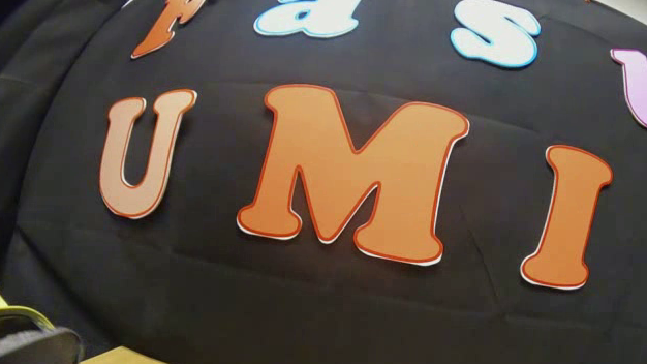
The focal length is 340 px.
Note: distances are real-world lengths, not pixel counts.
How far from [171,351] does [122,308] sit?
6.26 inches

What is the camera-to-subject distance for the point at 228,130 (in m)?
0.604

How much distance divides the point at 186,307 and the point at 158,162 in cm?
33.0

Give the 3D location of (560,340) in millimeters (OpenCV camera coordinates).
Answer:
(450, 322, 439)

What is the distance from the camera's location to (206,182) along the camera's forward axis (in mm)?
594

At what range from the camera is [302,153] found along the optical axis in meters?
0.563

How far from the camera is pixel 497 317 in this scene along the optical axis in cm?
47.0

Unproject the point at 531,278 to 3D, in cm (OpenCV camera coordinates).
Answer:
(36.1, 17.6, 46.8)

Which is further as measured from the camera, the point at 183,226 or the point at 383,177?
the point at 183,226

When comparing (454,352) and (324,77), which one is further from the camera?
(324,77)

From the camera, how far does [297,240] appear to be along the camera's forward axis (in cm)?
54.6

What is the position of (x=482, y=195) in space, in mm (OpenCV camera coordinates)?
(261, 17, 507)

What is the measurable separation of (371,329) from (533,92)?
0.593 metres

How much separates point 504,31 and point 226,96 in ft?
1.895

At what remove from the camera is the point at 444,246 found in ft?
1.647

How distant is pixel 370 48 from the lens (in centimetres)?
59.7

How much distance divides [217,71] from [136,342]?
68.9cm

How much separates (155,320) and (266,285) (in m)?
0.293

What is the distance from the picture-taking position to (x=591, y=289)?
444 mm

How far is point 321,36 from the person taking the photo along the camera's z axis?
0.623 meters

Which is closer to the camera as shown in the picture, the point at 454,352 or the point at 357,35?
the point at 454,352
